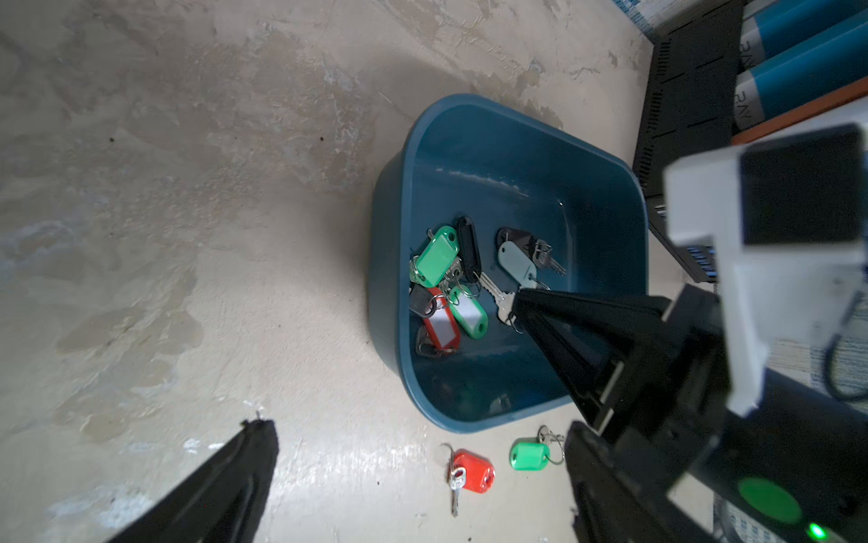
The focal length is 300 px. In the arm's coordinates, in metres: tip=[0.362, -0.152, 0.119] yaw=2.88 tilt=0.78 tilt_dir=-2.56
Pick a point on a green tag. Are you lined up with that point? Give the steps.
Green tag: pixel (529, 457)
Going straight down, the gripper lands at: (326, 367)
Error right in the image ≈ 0.179 m
Error up in the image ≈ -0.094 m
Image right, in the arm's axes = (cos(yaw), sin(yaw)) = (cos(2.88), sin(2.88)) = (-0.966, 0.259)
Image up, in the arm's axes = (-sin(yaw), cos(yaw)) = (-0.259, -0.966)
Move = error right × image right + error up × image up = 0.179 × (-0.966, 0.259) + (-0.094) × (-0.259, -0.966) = (-0.149, 0.137) m
Target = tip + move = (0.362, -0.152) + (-0.149, 0.137) = (0.213, -0.015) m
Distance to move = √((-0.149)² + 0.137²) = 0.202 m
Lined up (within 0.02 m)? 0.202 ≥ 0.02, so no
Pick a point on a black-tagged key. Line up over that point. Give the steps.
Black-tagged key: pixel (468, 247)
Going straight down, the gripper lands at: (326, 367)
Error right in the image ≈ 0.103 m
Error up in the image ≈ 0.074 m
Image right, in the arm's axes = (cos(yaw), sin(yaw)) = (cos(2.88), sin(2.88)) = (-0.966, 0.259)
Image up, in the arm's axes = (-sin(yaw), cos(yaw)) = (-0.259, -0.966)
Move = error right × image right + error up × image up = 0.103 × (-0.966, 0.259) + 0.074 × (-0.259, -0.966) = (-0.119, -0.045) m
Target = tip + move = (0.362, -0.152) + (-0.119, -0.045) = (0.243, -0.197) m
Distance to move = √((-0.119)² + (-0.045)²) = 0.127 m
Lined up already (within 0.02 m)? 0.127 ≥ 0.02, so no
